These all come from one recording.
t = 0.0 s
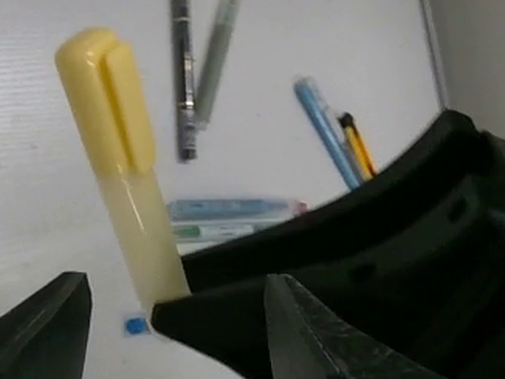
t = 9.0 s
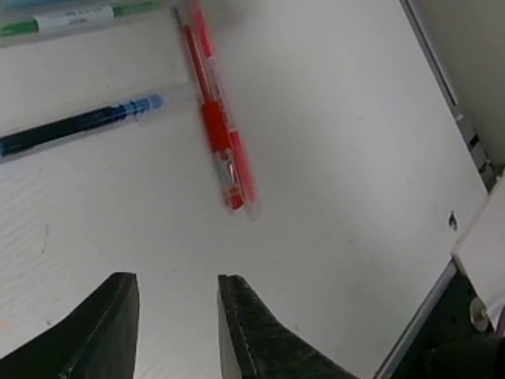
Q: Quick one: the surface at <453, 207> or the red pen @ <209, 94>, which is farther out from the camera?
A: the surface at <453, 207>
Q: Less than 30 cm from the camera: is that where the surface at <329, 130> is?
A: nope
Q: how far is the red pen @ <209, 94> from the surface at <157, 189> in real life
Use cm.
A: 7.3 cm
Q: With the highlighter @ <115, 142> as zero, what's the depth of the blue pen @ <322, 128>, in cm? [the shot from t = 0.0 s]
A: 30.8 cm
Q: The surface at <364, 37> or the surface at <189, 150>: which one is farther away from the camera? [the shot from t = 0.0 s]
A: the surface at <364, 37>
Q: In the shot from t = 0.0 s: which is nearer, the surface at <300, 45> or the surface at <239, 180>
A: the surface at <239, 180>
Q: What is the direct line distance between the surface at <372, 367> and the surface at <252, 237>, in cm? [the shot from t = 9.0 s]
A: 13.9 cm
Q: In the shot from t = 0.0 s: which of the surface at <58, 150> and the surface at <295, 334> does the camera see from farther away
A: the surface at <58, 150>
